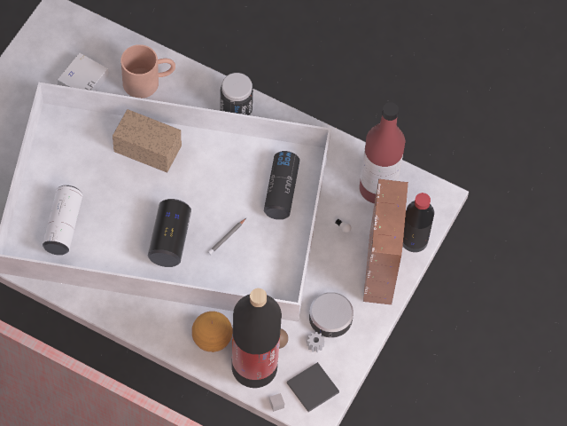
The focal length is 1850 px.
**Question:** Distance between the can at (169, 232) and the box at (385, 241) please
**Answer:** About 0.44m apart.

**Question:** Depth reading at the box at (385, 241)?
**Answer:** Somewhere near 3.44m.

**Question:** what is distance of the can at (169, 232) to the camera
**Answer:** 3.60m, roughly.

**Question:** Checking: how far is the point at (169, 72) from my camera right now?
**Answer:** It's roughly 3.82m from the lens.

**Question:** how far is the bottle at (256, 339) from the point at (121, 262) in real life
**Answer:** ~0.43m

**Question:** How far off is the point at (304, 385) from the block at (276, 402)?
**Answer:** approx 0.07m

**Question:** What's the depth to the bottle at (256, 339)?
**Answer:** Its depth is about 3.33m.

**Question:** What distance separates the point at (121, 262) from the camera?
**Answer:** Depth: 3.64m.

